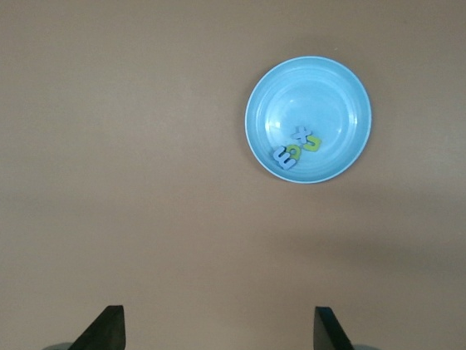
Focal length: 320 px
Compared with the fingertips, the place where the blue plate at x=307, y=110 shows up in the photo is higher.
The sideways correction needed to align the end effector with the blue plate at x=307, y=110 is 123 millimetres to the right.
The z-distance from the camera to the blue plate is 533 millimetres.
